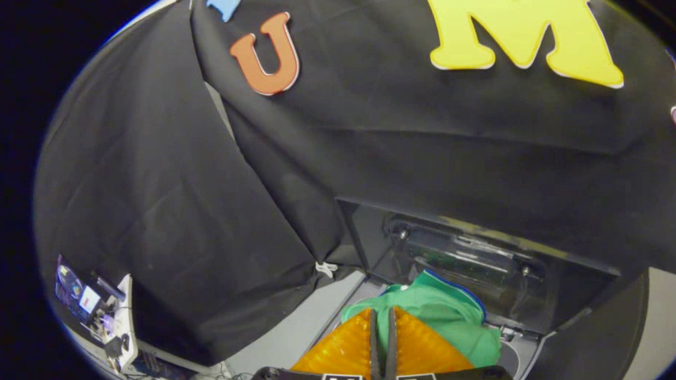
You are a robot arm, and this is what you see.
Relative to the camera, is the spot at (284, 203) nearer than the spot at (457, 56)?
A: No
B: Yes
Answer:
A
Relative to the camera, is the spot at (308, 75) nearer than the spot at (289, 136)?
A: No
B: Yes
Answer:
B
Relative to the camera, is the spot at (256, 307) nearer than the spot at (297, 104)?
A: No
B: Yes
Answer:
A
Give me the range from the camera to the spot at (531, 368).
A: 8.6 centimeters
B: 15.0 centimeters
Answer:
B
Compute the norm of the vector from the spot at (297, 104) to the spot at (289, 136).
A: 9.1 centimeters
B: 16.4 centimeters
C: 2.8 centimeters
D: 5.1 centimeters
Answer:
B
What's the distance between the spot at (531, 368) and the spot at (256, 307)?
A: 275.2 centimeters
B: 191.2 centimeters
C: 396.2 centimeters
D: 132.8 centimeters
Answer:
D
